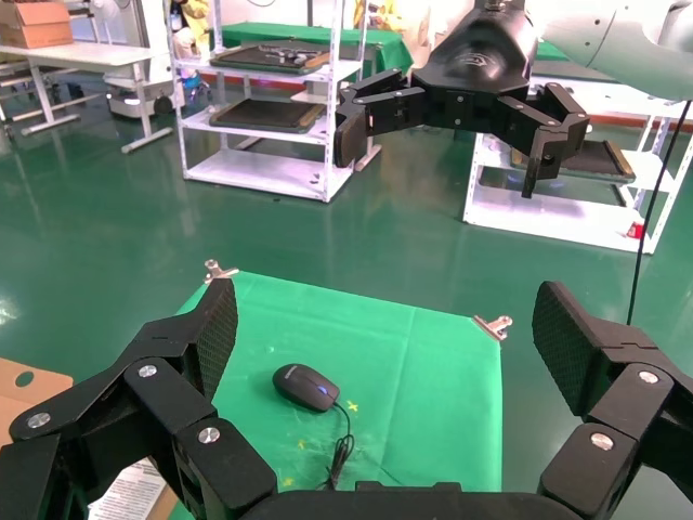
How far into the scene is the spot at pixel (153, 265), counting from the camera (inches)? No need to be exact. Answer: About 91 in from the camera.
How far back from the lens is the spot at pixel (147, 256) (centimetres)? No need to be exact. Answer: I'd estimate 238 cm.
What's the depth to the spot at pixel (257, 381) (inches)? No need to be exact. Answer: Around 29 in.
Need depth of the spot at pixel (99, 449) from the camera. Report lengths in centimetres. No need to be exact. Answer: I'd estimate 10 cm.
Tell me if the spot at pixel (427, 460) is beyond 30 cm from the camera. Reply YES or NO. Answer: YES
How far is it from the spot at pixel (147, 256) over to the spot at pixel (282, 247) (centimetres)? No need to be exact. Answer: ~67 cm
